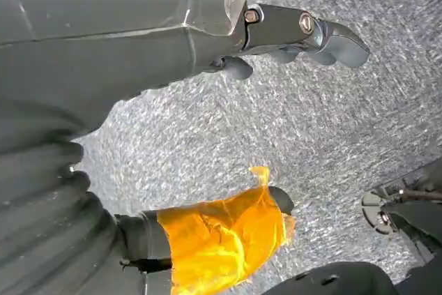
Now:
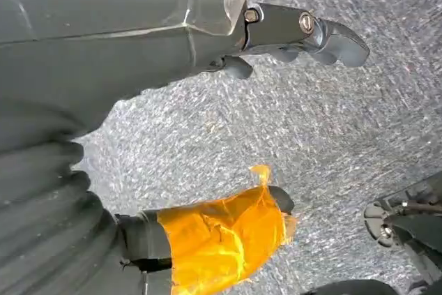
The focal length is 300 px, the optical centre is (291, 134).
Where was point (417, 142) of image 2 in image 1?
[414, 130]
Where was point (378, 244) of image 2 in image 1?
[375, 231]
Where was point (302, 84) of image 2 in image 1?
[300, 73]
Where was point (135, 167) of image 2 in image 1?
[135, 158]
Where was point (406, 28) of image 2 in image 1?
[402, 16]
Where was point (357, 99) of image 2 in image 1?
[354, 88]
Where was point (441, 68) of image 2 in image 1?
[438, 56]
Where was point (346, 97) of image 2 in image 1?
[344, 86]
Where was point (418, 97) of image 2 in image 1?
[415, 85]
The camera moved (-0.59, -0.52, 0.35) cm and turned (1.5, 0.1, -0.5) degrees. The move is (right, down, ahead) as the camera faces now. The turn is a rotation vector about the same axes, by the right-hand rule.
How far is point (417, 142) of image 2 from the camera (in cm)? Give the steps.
Same point in image 1: (414, 130)
Lens distortion: small
Without the rotation = (414, 130) rotated by (-1.5, -0.1, 0.5) degrees = (413, 139)
Parallax in x = 413 - 417 = -4 px, too small to triangulate
Estimated depth ≈ 56.3 cm
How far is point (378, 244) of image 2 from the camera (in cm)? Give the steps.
Same point in image 1: (375, 231)
Lens distortion: small
Without the rotation = (375, 231) rotated by (-1.5, -0.1, 0.5) degrees = (374, 240)
Parallax in x = 374 - 378 = -4 px, too small to triangulate
Estimated depth ≈ 62.2 cm
